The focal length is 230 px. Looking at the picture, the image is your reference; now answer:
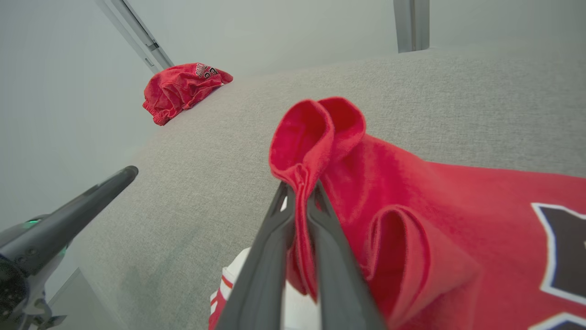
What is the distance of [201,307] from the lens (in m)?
0.195

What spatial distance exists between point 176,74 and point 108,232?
37.1 cm

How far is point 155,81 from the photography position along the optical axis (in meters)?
0.532

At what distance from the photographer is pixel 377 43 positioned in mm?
613

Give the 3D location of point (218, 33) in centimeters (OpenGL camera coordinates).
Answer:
(-26.8, 47.7, -81.7)

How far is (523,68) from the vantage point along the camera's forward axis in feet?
0.708

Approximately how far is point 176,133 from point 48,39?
27.60 inches

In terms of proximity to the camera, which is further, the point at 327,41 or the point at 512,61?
the point at 327,41

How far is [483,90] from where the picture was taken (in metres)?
0.214

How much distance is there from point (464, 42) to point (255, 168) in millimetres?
598

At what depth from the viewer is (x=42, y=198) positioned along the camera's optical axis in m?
0.723

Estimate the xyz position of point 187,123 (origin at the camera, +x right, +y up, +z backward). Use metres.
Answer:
(-0.219, 0.085, -0.474)

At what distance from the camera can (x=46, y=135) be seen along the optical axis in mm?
719

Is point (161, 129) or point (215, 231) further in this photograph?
point (161, 129)

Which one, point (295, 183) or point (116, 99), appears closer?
point (295, 183)

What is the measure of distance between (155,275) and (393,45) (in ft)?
2.326

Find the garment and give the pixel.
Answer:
[435,206]

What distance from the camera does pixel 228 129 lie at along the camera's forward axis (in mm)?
372
